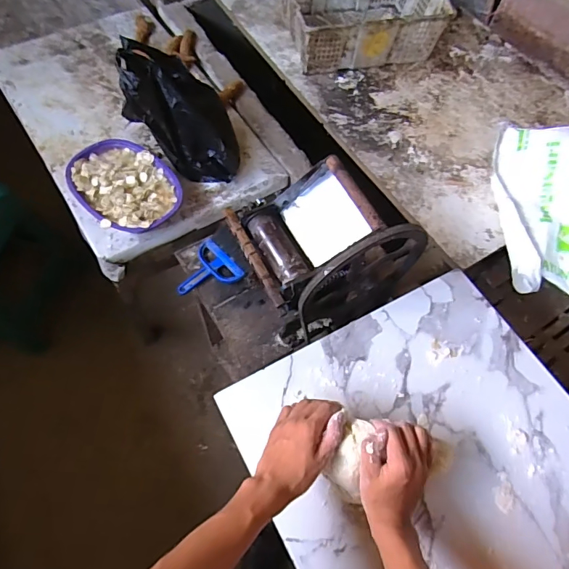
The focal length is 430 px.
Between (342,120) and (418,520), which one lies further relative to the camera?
(342,120)

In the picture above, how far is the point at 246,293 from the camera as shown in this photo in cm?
101.5

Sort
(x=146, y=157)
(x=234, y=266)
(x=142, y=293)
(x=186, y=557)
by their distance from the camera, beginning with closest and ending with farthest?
(x=186, y=557) → (x=234, y=266) → (x=146, y=157) → (x=142, y=293)

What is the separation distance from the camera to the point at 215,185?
3.874ft

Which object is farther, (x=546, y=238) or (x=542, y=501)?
(x=546, y=238)

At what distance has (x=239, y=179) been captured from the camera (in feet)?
3.924

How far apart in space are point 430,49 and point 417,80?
0.111 meters

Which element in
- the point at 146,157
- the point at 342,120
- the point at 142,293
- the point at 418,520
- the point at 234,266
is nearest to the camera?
the point at 418,520

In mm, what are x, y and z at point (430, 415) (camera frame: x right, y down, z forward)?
(226, 203, 668)

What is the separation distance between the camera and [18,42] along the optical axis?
143.2 cm

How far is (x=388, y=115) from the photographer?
131.4 cm

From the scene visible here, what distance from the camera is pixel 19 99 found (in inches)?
51.09

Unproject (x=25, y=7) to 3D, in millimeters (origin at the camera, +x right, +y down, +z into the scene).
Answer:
(-915, -979, 1524)

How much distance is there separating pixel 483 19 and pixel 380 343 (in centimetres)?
147.8

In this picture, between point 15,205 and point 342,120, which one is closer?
point 342,120

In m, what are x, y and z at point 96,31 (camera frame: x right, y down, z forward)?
(-0.651, -0.874, 1.490)

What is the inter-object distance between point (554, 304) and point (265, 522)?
3.566ft

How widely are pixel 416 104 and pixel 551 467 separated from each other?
1090 mm

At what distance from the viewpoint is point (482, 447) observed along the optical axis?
0.648 meters

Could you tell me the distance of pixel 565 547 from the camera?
59.0cm

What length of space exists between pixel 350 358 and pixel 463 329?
8.23 inches

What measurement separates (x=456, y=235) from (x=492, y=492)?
26.55 inches

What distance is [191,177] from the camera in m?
1.166
